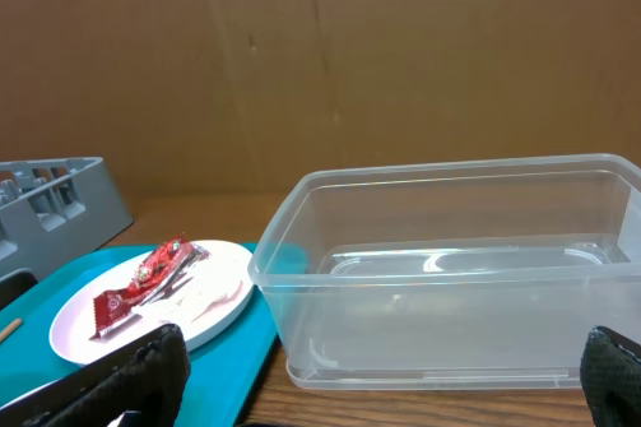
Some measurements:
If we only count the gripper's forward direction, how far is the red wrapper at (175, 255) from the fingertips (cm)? 30.6
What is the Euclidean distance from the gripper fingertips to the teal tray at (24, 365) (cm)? 43.2
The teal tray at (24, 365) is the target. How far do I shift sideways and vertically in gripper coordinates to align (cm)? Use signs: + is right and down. [-31.9, 21.7]
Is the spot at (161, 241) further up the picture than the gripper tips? yes
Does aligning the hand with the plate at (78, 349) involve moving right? no
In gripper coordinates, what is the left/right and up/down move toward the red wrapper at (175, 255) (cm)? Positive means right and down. [-22.7, 17.3]
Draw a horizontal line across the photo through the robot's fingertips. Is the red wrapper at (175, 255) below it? no
